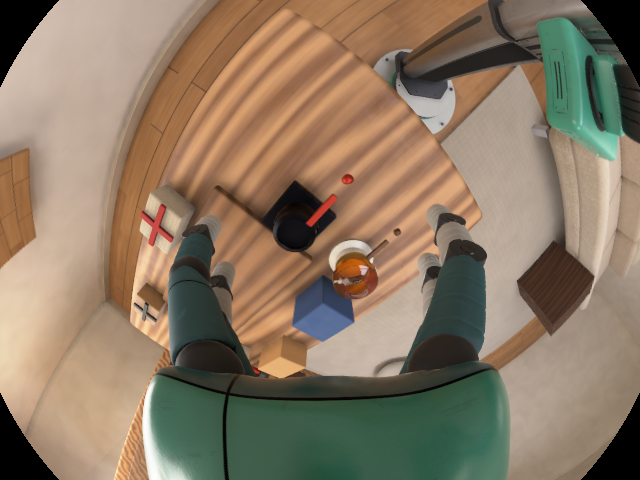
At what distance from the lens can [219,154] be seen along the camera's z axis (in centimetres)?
33.7

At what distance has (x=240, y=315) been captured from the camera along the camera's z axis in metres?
0.508

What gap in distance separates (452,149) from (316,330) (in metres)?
1.144

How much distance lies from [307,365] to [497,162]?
2417 millimetres

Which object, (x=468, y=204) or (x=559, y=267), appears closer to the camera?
(x=468, y=204)

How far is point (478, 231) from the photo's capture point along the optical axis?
1.195m

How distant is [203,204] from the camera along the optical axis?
0.384m

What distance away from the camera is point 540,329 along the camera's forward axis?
6.988 ft

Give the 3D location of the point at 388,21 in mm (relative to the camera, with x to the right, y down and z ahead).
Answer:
(351, -1120, 641)

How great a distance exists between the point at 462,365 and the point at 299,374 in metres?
2.337

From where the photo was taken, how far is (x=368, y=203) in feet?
1.256

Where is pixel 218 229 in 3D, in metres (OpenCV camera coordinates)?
(-0.063, -0.007, 0.123)

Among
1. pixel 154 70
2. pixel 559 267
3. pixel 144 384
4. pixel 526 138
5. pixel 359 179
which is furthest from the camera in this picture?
pixel 144 384

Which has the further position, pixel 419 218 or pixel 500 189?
pixel 500 189

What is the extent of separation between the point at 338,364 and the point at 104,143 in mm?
2690

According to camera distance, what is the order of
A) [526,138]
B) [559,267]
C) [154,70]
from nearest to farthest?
[154,70] → [526,138] → [559,267]

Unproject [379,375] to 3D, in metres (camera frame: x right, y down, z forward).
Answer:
(0.631, 1.438, 1.893)

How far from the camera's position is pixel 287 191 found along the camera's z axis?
35.5cm

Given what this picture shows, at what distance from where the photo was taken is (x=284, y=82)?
0.279 m

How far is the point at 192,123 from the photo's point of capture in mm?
304

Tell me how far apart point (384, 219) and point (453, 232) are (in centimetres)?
32.1

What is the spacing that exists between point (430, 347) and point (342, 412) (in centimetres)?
2.7

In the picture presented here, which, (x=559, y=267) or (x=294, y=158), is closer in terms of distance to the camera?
(x=294, y=158)
